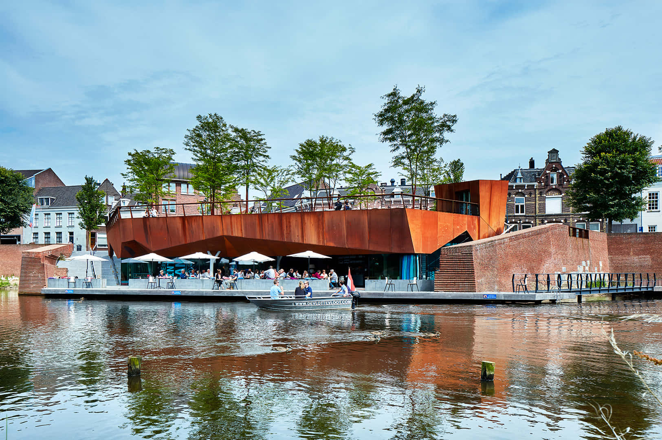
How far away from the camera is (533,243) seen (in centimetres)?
3288

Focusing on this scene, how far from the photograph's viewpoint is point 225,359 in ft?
46.1

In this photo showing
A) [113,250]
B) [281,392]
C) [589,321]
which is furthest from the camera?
[113,250]

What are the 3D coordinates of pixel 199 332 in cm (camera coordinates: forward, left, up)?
(1897, 468, -399)

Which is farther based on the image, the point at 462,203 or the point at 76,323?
the point at 462,203

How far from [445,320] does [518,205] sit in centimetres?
4356

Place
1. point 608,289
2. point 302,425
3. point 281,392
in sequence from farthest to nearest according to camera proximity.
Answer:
point 608,289
point 281,392
point 302,425

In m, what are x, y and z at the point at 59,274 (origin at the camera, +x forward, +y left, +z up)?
(43.25, 21.96, -4.40)

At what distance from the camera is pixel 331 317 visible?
23281 mm

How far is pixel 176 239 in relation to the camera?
127 feet

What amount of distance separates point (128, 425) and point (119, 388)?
2.47m

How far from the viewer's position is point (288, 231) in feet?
118

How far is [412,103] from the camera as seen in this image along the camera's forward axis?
1585 inches

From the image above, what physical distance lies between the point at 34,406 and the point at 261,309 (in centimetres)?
1651

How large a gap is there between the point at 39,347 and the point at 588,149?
48.5 meters

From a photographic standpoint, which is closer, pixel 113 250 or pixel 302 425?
pixel 302 425

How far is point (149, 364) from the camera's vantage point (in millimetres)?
13555

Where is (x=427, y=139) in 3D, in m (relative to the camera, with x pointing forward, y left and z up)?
(40.84, -7.34, 6.14)

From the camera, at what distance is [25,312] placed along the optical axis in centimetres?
2653

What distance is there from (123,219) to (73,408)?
32882mm

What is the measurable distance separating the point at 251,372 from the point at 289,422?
356 cm

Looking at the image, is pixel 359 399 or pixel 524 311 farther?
pixel 524 311

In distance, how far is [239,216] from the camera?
37.0 meters
